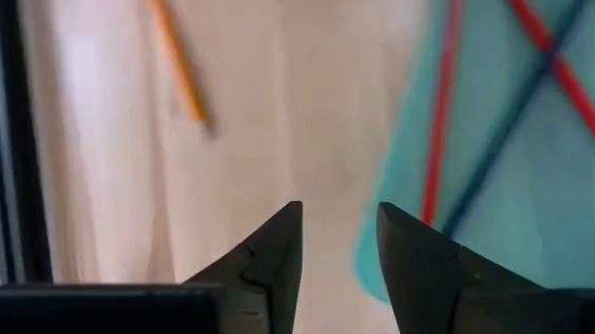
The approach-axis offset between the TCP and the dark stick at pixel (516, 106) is 10.1 centimetres.
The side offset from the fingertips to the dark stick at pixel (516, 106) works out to 10.8 centimetres to the right.
